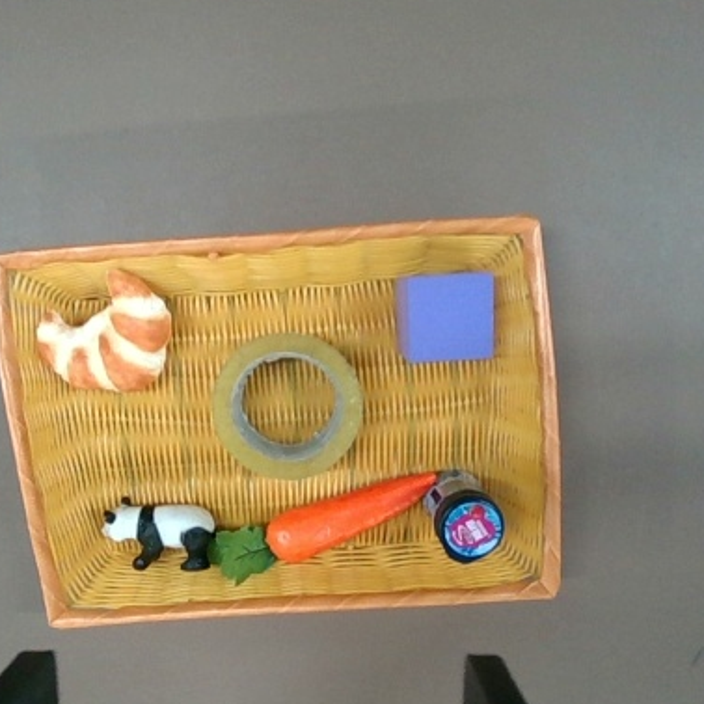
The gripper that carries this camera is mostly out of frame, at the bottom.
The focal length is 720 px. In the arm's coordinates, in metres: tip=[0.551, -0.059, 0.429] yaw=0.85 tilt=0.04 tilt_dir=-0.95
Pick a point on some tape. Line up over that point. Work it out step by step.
Tape: pixel (291, 406)
Spot straight below the gripper: (298, 434)
Offset right in the image ≈ -0.005 m
Offset up in the image ≈ 0.024 m
Image right, in the arm's axes = (cos(yaw), sin(yaw)) = (cos(0.85), sin(0.85)) = (0.660, 0.751)
Image up, in the arm's axes = (-sin(yaw), cos(yaw)) = (-0.751, 0.660)
Move = offset right · image right + offset up · image up = -0.005 · (0.660, 0.751) + 0.024 · (-0.751, 0.660) = (-0.021, 0.012) m
Target = tip + move = (0.551, -0.059) + (-0.021, 0.012) = (0.530, -0.047) m
Distance to move = √((-0.021)² + 0.012²) = 0.024 m
Already lined up (within 0.02 m)? 0.024 ≥ 0.02, so no
